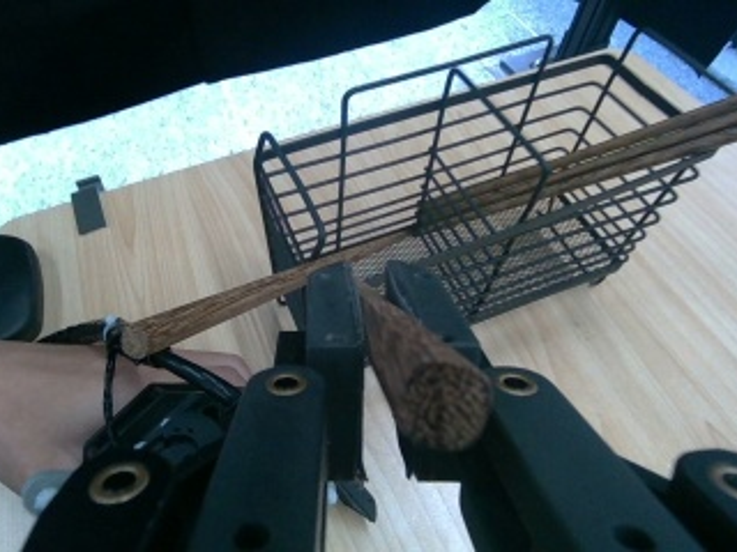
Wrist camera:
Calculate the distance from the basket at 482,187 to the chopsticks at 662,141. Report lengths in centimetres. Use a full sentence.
The 3D distance between the basket at 482,187 and the chopsticks at 662,141 comes to 9 centimeters.
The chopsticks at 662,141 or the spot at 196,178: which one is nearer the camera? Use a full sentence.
In the depth comparison of the chopsticks at 662,141 and the spot at 196,178, the closer one is the chopsticks at 662,141.
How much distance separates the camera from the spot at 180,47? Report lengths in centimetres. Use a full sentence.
Judging by eye, the spot at 180,47 is 105 centimeters from the camera.
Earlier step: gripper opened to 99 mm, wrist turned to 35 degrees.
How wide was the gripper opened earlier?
The gripper was opened to 99 mm.
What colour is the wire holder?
Black
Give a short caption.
Gripper holding a wooden stick by a wire basket
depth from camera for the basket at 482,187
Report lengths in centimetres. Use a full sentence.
The camera is separated from the basket at 482,187 by 30 centimeters.
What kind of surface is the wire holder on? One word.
Table
